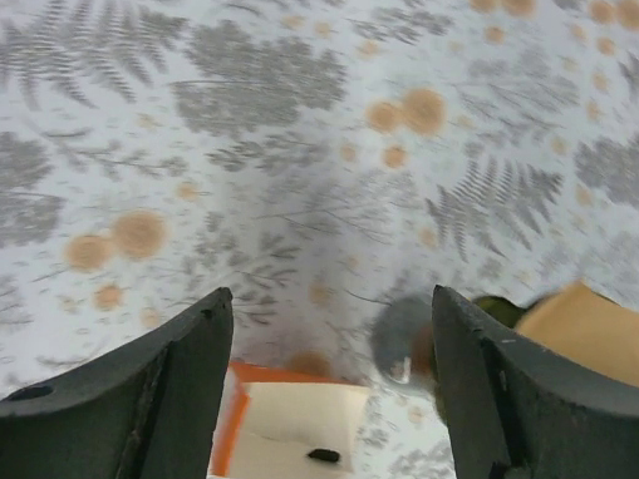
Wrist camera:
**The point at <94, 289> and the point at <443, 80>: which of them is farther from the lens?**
The point at <443, 80>.

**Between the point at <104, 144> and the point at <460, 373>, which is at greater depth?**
The point at <104, 144>.

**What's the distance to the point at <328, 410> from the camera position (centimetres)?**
Approx. 42.3cm.

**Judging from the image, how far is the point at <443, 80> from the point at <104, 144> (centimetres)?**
Approx. 31.4cm.

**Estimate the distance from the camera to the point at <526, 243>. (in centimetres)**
Approx. 48.0cm.

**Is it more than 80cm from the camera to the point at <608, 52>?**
No.

